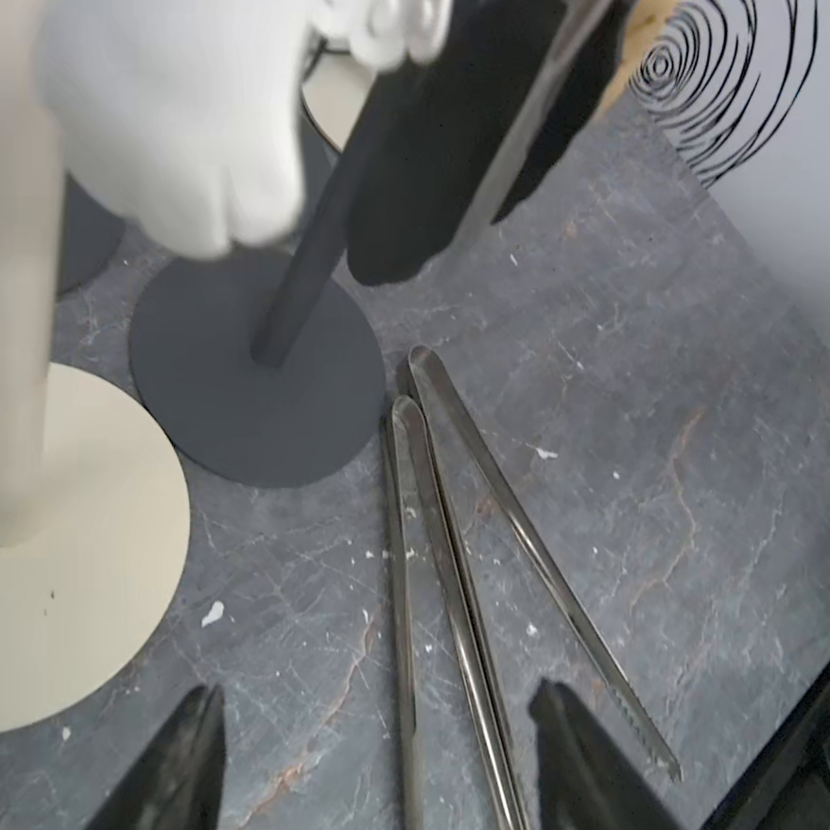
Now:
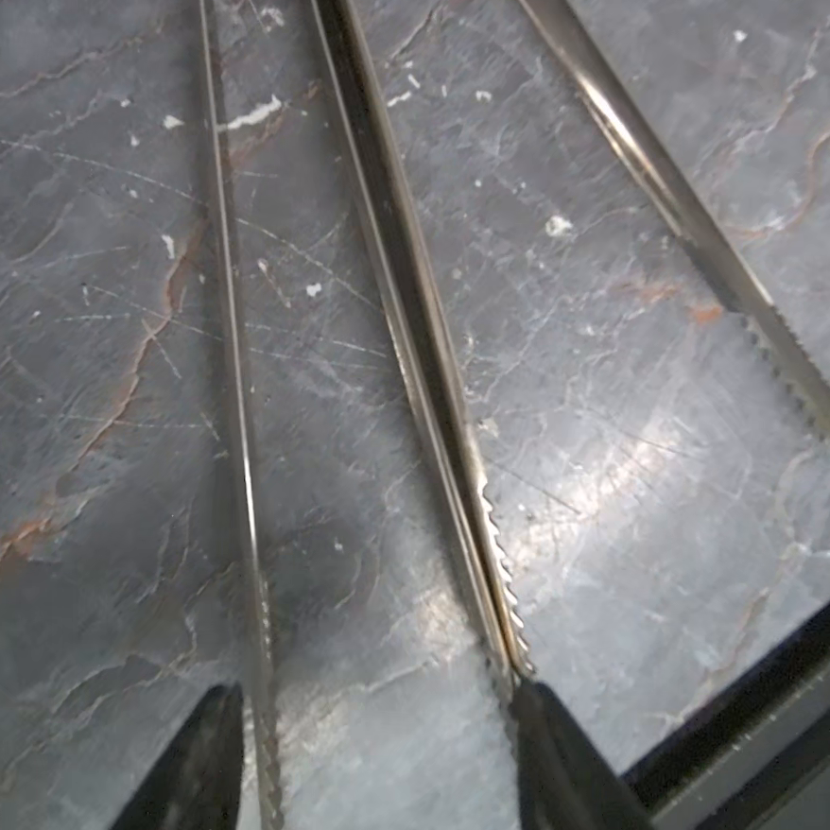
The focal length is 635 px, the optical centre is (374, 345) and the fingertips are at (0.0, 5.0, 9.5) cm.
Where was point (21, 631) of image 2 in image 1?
out of view
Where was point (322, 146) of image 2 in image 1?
[431, 576]
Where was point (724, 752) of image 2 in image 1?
out of view
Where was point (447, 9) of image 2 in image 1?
[480, 520]
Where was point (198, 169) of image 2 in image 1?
[379, 579]
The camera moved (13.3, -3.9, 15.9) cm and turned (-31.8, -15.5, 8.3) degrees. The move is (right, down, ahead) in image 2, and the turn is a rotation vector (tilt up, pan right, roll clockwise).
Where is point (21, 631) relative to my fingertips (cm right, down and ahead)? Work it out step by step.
In image 1: out of view, so can't triangulate
Depth ≈ 14.0 cm
Right of the camera ≈ -7.8 cm
Down from the camera ≈ 5.9 cm
From the fingertips = (right, down, depth) - fingertips = (-7.8, 5.9, 14.0) - (0.0, 5.0, 9.5) = (-7.8, 0.9, 4.5) cm
Between the fingers? no
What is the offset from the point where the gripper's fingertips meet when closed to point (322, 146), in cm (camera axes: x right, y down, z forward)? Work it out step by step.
In image 1: (431, 576)
Lens distortion: small
Without the rotation = (431, 576) rotated by (31.8, 15.5, -8.3) degrees = (619, 190)
Shift in x = 619 - 322 = 297 px
Pixels from centre = 619 - 374 = 245 px
Depth = (focal length · move right - pixels from centre · move ahead) / shift = (635 · 13.3 - 245 · 15.9) / 297 = (8445.5 - 3895.5) / 297 = 4550 / 297 = 15.3 cm
Right of the camera ≈ -1.2 cm
Down from the camera ≈ -4.5 cm
From the fingertips = (right, down, depth) - fingertips = (-1.2, -4.5, 15.3) - (0.0, 5.0, 9.5) = (-1.2, -9.5, 5.8) cm
Between the fingers? no
